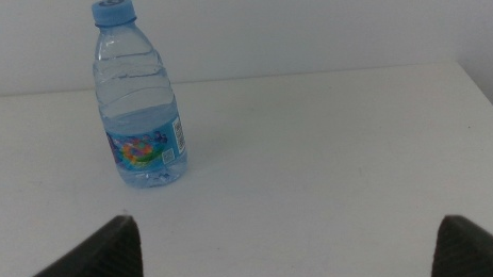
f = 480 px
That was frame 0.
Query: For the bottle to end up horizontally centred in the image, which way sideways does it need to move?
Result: right
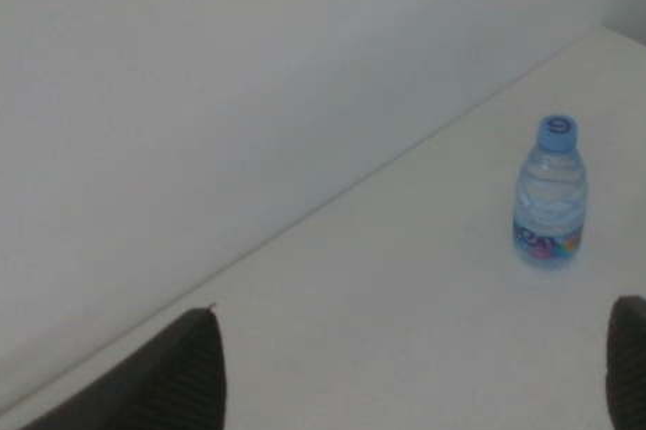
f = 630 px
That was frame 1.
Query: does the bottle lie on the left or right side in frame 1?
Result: right
